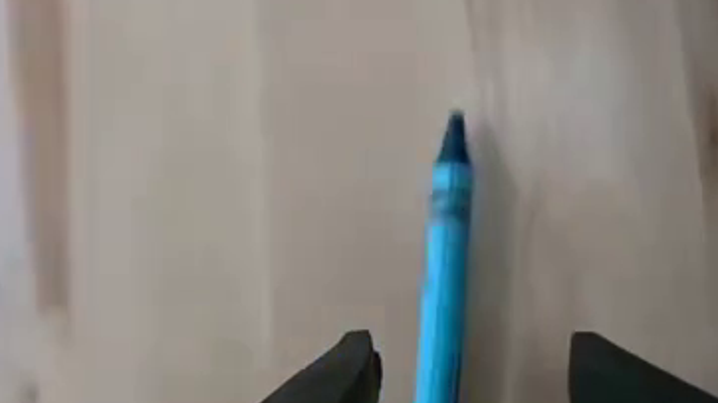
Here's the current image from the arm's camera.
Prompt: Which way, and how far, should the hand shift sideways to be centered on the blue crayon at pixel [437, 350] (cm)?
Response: 0.7 to the left

